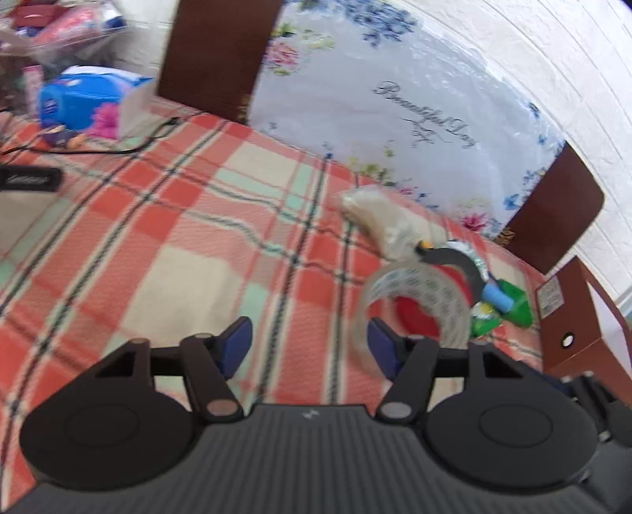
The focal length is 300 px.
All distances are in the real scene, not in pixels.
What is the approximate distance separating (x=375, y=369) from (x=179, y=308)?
0.150 meters

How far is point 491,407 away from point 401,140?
394 millimetres

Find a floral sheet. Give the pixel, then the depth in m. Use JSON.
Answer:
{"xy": [394, 103], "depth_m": 0.346}

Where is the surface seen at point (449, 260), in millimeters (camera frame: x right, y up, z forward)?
(148, -5, 282)

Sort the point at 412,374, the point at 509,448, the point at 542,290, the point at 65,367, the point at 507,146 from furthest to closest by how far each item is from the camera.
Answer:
the point at 542,290, the point at 507,146, the point at 65,367, the point at 412,374, the point at 509,448

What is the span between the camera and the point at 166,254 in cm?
20.3

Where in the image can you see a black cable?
(100, 152)

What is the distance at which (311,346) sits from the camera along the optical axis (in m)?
0.205

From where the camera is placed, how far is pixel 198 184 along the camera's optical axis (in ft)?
0.876

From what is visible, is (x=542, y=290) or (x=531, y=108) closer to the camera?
(x=531, y=108)

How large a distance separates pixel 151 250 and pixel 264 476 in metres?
0.197

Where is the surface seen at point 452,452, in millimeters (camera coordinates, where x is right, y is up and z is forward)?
(29, -39, 44)

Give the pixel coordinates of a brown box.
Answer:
(580,320)

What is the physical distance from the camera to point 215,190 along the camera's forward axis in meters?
0.270

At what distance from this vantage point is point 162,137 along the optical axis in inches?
11.63

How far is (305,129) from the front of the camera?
0.395 m

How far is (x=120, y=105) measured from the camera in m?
0.233

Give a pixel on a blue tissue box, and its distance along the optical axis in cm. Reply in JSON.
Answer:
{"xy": [90, 101], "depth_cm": 22.0}

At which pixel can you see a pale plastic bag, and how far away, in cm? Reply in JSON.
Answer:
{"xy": [383, 221], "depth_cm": 29.6}

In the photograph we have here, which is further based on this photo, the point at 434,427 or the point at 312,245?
the point at 312,245

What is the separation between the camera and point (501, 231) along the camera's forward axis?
17.71 inches

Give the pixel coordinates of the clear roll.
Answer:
(418,304)

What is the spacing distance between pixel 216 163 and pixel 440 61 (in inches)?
12.33
